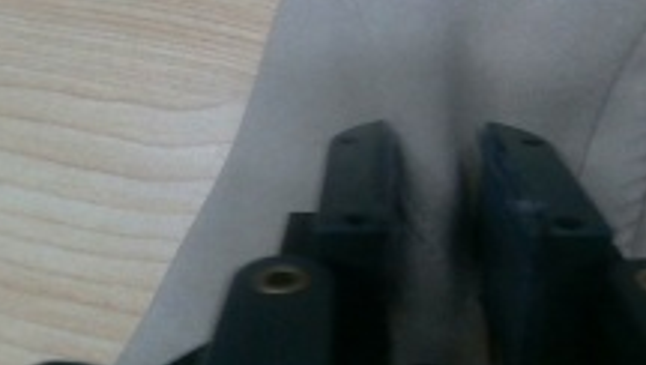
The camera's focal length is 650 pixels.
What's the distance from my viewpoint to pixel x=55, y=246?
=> Somewhere near 15 cm.
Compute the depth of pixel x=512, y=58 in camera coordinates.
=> Around 11 cm.
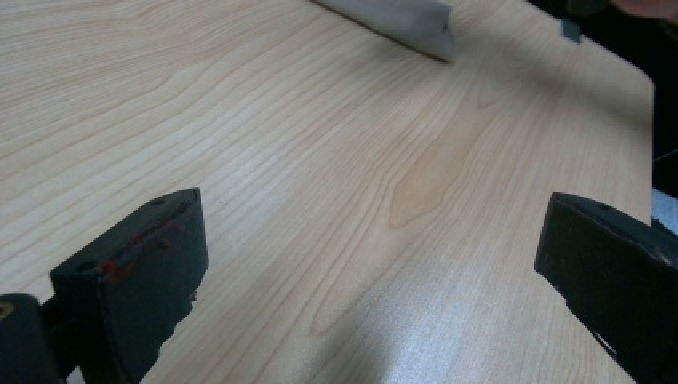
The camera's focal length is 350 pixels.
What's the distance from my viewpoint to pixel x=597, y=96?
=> Somewhere near 29 cm.
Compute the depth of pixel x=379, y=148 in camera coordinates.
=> Around 18 cm.
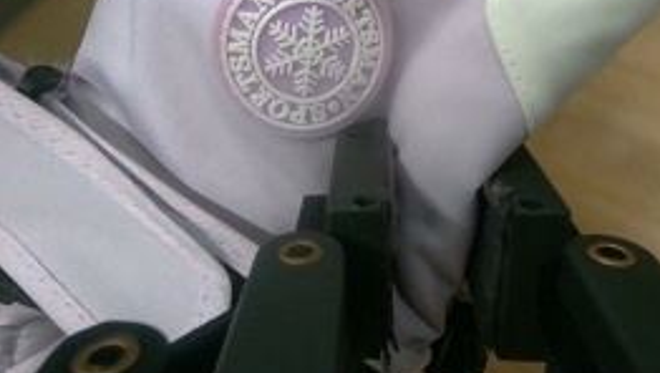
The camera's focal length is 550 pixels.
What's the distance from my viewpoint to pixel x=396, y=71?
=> Somewhere near 9 cm.
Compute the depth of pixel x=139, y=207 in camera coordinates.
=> Around 9 cm.
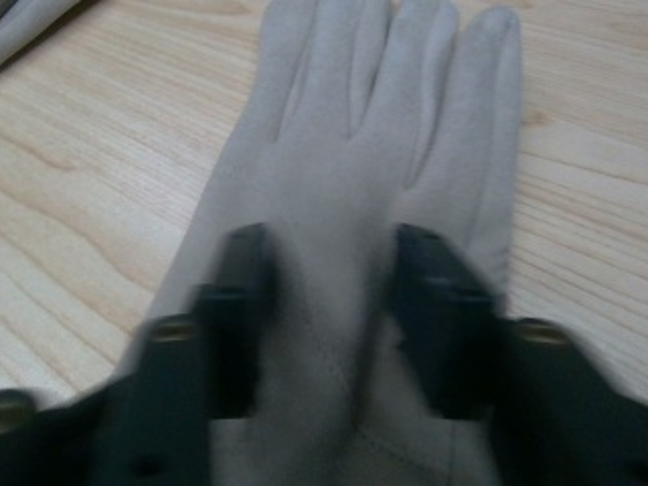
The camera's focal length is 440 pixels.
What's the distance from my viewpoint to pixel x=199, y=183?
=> Somewhere near 13 cm.
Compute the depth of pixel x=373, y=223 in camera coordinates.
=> Around 10 cm.
